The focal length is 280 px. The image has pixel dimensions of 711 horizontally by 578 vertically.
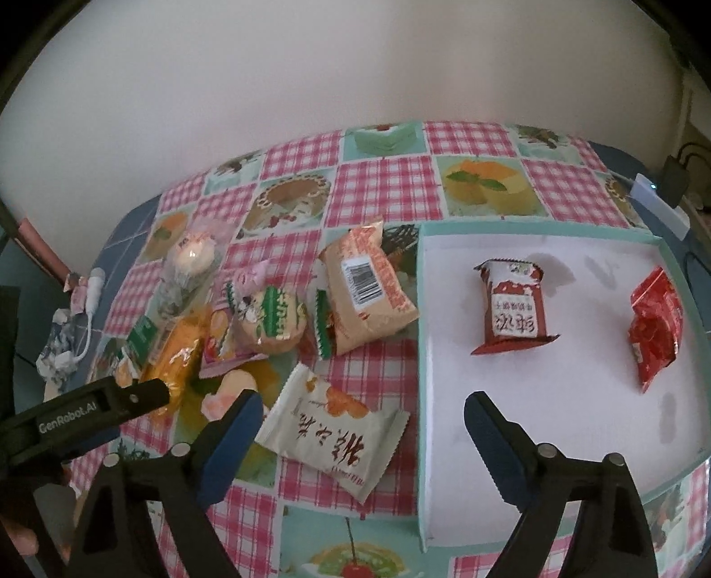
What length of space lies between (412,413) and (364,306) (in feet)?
0.253

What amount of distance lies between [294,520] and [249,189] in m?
0.402

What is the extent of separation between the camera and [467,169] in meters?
0.295

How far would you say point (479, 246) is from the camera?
8.80 inches

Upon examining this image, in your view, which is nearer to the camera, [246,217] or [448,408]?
[448,408]

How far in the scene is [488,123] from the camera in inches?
13.16

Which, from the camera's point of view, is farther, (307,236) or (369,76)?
(369,76)

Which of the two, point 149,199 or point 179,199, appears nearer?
point 179,199

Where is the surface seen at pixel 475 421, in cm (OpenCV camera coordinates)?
(4.4, 4.7, 8.6)

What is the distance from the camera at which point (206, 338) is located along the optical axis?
203mm

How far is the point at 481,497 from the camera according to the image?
12.0cm

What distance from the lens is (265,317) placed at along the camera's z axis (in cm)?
18.5

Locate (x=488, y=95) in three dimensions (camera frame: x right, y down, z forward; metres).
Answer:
(0.206, -0.315, 0.323)

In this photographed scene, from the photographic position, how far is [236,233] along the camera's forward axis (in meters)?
0.322

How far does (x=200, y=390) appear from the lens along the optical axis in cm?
20.8

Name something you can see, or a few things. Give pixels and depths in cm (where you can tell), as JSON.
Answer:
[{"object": "black plug", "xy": [663, 196]}, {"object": "dark red packet", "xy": [514, 308], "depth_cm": 16.1}, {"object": "white packet", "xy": [334, 432], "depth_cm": 15.0}, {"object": "tan barcode packet", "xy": [368, 292], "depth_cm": 18.0}, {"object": "bright red packet", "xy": [656, 331]}, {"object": "round green-striped cake", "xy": [271, 319], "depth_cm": 18.5}]

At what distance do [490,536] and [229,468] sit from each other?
0.158 meters

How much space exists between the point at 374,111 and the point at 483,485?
486mm
